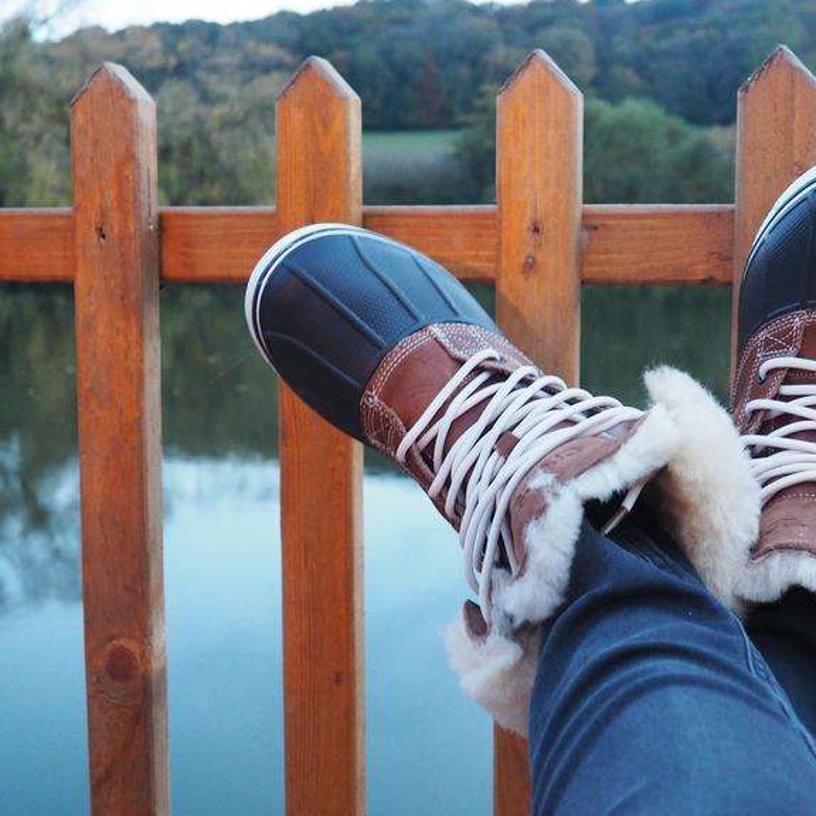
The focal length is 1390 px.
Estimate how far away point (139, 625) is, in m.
0.92
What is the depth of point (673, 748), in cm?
56.9
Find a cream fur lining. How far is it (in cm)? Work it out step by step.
Position in the image: (550, 539)
Opposite edges: (463, 683), (730, 422)
Apparent size = sqrt((730 - 463)^2 + (683 - 422)^2) = 373 px
Actual size ≈ 18.9 cm
Distance = focal length * actual size / apparent size = 1390 * 18.9 / 373 = 70.4 cm
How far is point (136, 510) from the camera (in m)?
0.91
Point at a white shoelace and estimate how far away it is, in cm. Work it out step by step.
Position in the image: (493, 471)
Opposite edges: (463, 568), (541, 374)
Apparent size = sqrt((541 - 463)^2 + (568 - 374)^2) = 209 px
Actual size ≈ 11.9 cm
Distance = focal length * actual size / apparent size = 1390 * 11.9 / 209 = 79.1 cm
